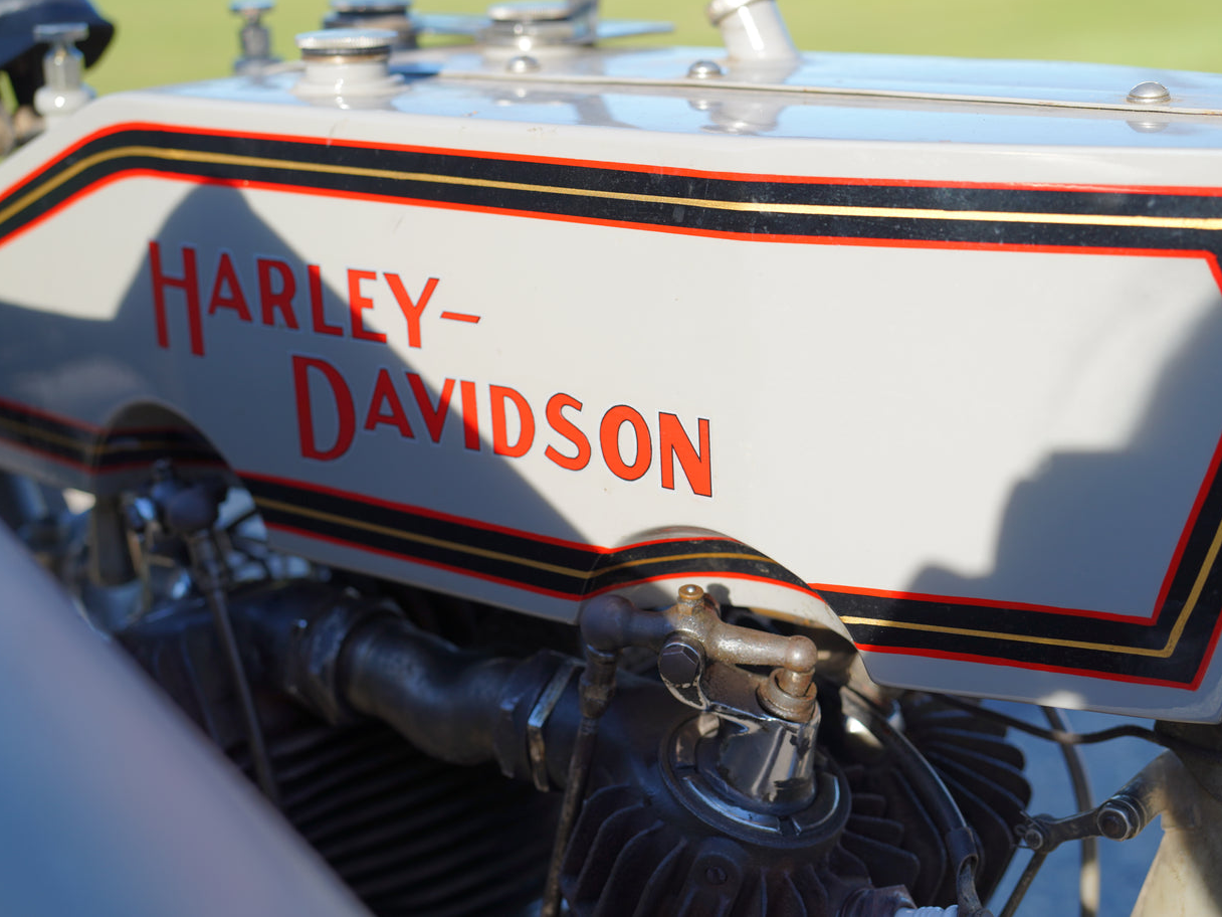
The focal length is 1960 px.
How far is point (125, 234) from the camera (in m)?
0.782
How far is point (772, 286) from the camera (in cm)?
64.4
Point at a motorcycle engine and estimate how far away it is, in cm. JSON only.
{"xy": [550, 735], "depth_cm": 73.4}
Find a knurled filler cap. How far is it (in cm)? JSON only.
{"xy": [347, 63], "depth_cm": 77.8}
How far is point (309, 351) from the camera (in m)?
0.745
